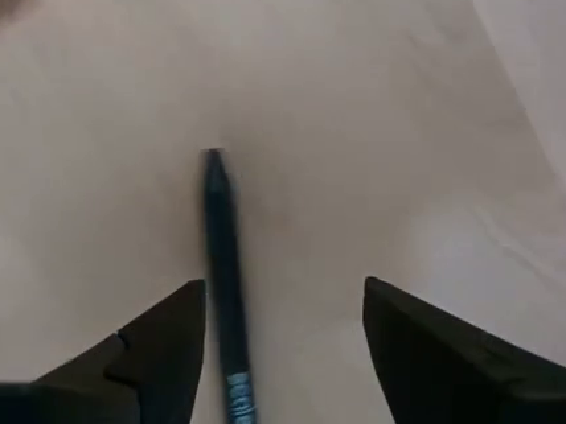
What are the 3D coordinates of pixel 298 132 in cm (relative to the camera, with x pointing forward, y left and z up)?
(12.2, -0.4, 2.2)

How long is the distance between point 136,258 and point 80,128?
39 millimetres

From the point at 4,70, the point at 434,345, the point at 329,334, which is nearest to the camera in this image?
the point at 434,345

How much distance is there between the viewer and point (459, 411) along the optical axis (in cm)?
6.8

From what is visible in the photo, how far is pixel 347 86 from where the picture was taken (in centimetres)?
12.2

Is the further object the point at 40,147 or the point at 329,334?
the point at 329,334

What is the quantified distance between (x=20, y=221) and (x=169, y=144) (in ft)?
0.156

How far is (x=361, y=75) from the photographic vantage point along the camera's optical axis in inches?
4.79

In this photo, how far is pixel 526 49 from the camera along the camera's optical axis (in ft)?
0.421

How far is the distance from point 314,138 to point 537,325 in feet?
0.319

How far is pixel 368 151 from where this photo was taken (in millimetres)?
126

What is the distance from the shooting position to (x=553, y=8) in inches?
5.01

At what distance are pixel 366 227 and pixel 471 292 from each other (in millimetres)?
41

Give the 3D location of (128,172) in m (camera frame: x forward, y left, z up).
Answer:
(0.116, 0.043, 0.011)

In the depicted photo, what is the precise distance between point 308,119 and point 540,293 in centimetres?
9.4

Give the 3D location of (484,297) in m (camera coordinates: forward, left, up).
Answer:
(0.141, -0.064, -0.027)

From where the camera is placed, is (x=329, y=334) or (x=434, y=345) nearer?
(x=434, y=345)

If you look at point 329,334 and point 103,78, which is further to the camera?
point 329,334

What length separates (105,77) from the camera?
0.110 meters

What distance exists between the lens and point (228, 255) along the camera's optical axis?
4.82 inches

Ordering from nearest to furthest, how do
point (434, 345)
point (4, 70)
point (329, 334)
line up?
point (434, 345)
point (4, 70)
point (329, 334)

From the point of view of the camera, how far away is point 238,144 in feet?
0.392

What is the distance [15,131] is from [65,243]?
0.110 feet
